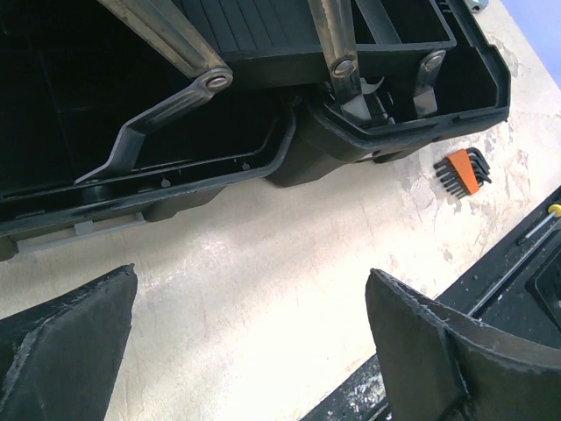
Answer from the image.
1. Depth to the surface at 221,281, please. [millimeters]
The camera is 263 millimeters from the surface at 221,281.
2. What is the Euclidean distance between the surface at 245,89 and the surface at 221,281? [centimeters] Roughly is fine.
Looks like 14 centimeters.
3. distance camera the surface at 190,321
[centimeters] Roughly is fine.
24 centimeters, roughly.
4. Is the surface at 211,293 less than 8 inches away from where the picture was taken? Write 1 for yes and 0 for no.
0
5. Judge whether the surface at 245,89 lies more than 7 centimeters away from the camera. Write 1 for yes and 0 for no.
1
